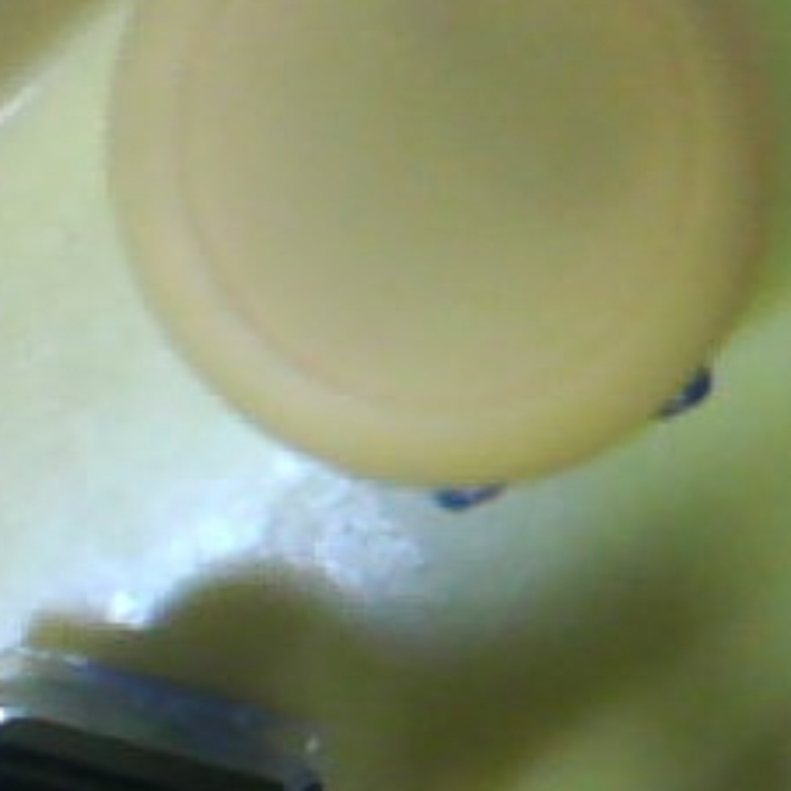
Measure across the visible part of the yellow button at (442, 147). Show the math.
Actual size ≈ 3.7 cm
Opposite edges: (113, 147), (768, 147)
Size in pixels = 768 − 113 = 655 px
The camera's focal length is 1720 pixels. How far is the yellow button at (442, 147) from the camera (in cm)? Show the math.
Depth = focal length × actual size / size in pixels = 1720 × 3.7 / 655 = 9.7 cm
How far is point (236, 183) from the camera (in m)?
0.096
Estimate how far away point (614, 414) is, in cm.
9.9
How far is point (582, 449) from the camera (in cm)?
10.0
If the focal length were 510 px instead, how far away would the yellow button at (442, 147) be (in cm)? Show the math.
Depth = focal length × actual size / size in pixels = 510 × 3.7 / 655 = 2.9 cm
